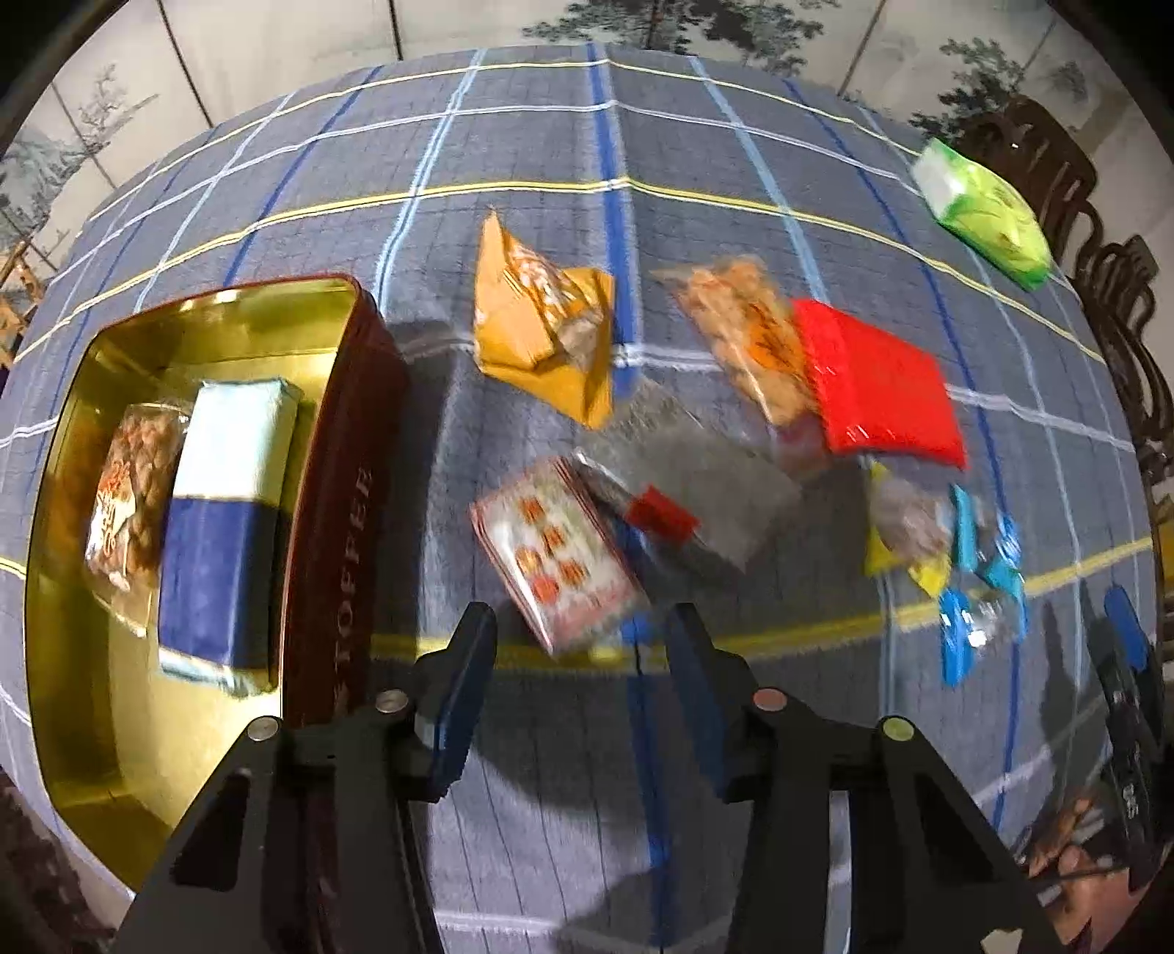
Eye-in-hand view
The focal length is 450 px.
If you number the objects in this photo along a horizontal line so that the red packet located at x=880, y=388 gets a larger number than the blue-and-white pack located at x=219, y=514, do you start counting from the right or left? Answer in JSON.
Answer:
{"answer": "left"}
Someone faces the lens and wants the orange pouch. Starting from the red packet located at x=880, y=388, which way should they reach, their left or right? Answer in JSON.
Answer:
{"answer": "right"}
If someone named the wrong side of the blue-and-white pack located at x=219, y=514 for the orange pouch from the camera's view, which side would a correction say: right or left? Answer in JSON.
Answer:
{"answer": "right"}
